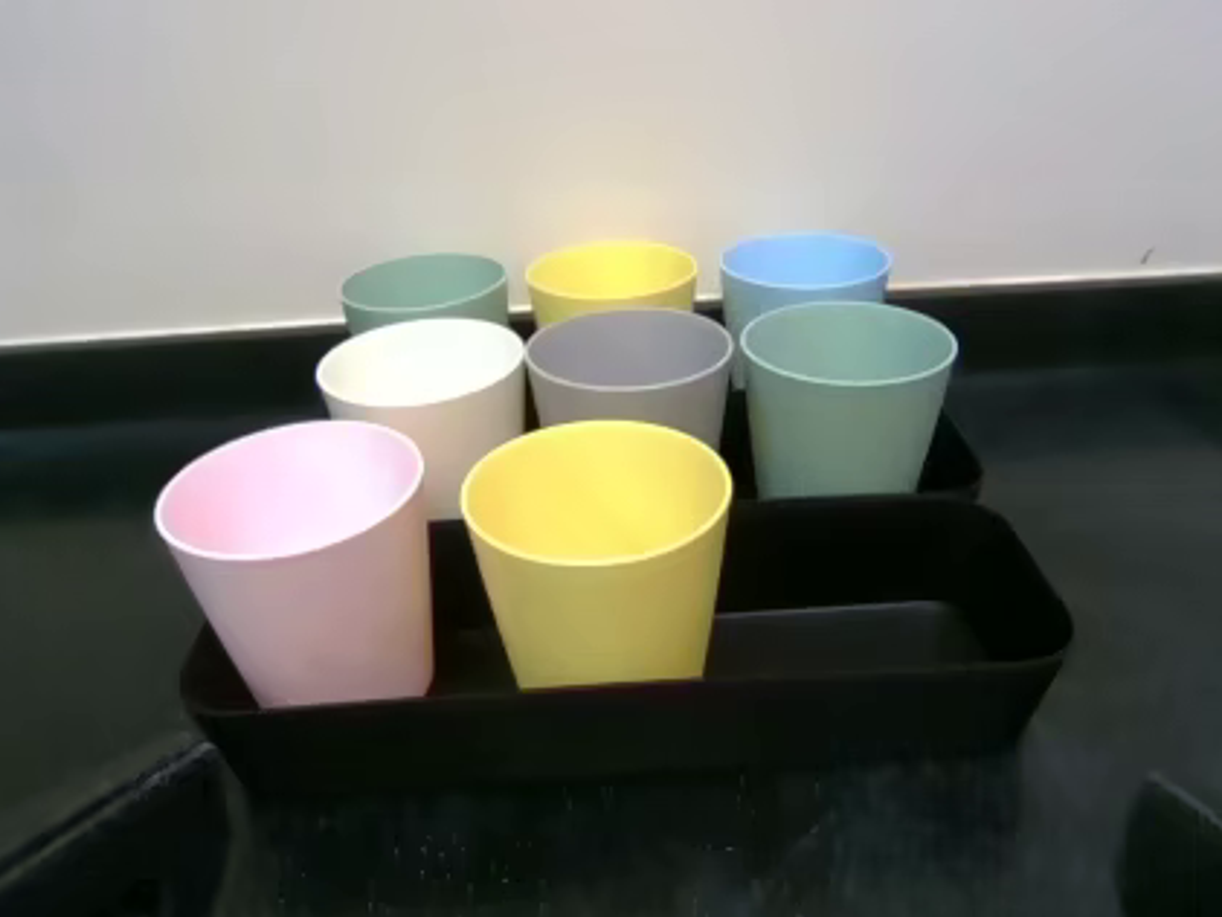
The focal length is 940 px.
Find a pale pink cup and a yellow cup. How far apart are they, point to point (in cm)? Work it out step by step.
Pale pink cup: pixel (291, 509), depth ≈ 30.4 cm
Yellow cup: pixel (596, 494), depth ≈ 29.8 cm
Gap in the image plane ≈ 9.9 cm
Depth gap = 30.4 - 29.8 = 0.6 cm
Straight-line distance = sqrt(gap in the image plane^2 + depth gap^2) = sqrt(9.9^2 + 0.6^2) = 9.9 cm
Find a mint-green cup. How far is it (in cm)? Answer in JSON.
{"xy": [854, 358], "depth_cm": 36.8}
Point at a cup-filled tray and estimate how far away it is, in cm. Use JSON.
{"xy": [892, 619], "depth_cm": 34.5}
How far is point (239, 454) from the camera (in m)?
0.293
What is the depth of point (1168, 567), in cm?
36.4
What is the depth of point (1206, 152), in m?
0.455
